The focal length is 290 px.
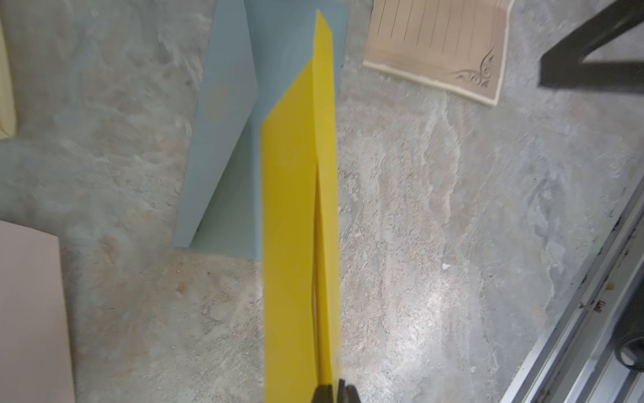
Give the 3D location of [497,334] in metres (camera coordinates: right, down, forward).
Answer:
(0.149, 0.106, 0.229)

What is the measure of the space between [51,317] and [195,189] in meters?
0.127

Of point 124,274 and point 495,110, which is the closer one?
point 124,274

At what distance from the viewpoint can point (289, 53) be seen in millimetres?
257

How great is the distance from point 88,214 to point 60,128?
0.211ft

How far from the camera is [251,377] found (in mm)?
209

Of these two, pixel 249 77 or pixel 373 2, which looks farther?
pixel 373 2

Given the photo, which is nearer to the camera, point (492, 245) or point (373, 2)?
point (492, 245)

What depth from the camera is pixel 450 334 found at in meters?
0.225

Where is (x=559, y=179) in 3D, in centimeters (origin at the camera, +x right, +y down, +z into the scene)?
(21.9, -1.8, 25.7)

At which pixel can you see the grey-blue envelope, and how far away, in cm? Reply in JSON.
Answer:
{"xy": [227, 107], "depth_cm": 24.5}

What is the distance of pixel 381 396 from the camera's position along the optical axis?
21.3 centimetres

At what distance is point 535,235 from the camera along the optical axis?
24.6 centimetres

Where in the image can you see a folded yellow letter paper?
(295,228)

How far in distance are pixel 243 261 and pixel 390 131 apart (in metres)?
0.157

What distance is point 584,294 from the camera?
241 millimetres

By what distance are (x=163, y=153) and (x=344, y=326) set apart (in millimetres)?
187

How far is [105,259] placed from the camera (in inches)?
8.58

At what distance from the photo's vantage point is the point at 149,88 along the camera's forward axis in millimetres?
244
